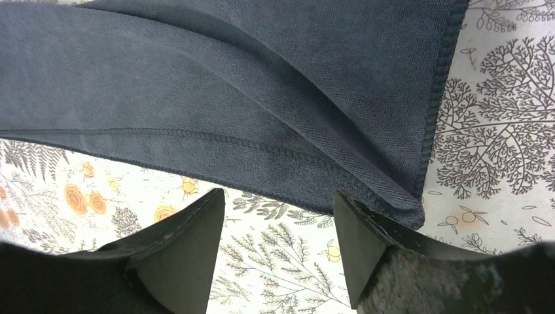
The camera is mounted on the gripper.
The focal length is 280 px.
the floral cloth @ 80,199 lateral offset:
23.5 centimetres left
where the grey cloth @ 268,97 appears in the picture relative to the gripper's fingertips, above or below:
above
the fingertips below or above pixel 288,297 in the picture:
above
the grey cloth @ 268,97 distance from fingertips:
6.7 centimetres
